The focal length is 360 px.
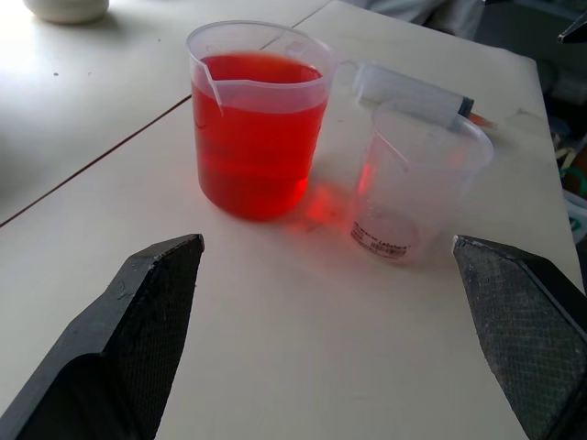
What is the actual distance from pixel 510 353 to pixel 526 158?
0.39 meters

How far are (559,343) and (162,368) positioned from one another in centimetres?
7.3

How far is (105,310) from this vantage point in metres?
0.06

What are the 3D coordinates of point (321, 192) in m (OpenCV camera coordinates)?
(0.024, -0.024, 0.292)

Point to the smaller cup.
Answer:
(413, 189)

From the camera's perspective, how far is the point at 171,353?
76 mm

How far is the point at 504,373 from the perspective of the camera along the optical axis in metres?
0.08

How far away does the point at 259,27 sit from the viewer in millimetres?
243

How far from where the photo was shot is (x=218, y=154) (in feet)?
0.73

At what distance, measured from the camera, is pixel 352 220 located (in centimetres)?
25.6

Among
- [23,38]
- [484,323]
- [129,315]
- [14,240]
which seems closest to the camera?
[129,315]

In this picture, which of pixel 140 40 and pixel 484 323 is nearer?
pixel 484 323

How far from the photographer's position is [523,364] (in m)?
0.07

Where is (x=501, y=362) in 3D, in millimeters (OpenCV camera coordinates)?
(46, 31, 78)

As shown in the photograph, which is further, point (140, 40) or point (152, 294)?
point (140, 40)

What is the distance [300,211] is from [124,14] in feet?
1.33

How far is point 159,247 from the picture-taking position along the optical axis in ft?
0.28

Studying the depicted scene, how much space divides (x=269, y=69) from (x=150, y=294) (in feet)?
0.72
